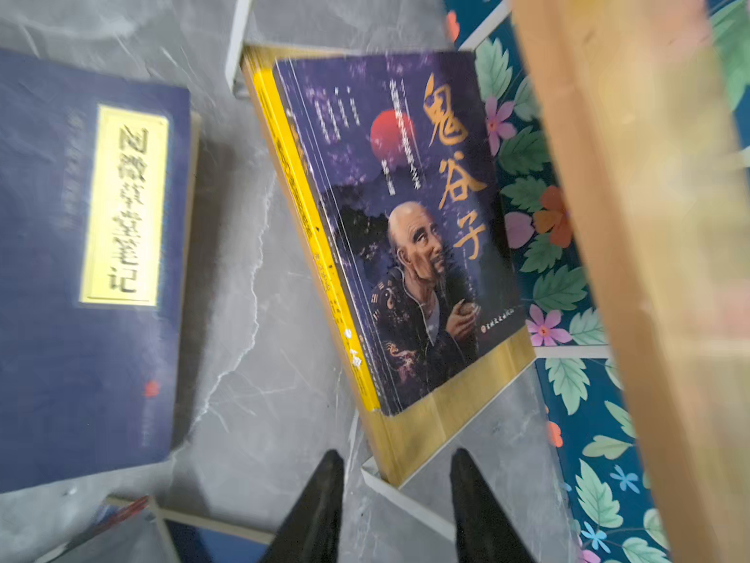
Input: Is the statement 'the yellow label at [129, 163] is to the right of the gripper, as the camera sees it' true or false?
Output: False
Input: Should a stitched panorama frame go on the left or right edge to reveal more space on the yellow label at [129, 163]'s side of the gripper?
Output: Left
Input: Would at least one of these be false in the camera view: 'the navy book at [52, 161] is right of the gripper', 'the gripper is left of the navy book at [52, 161]'?
Output: Yes
Input: Which half of the photo should I crop off to remove the navy book at [52, 161], right or left?
Output: Left
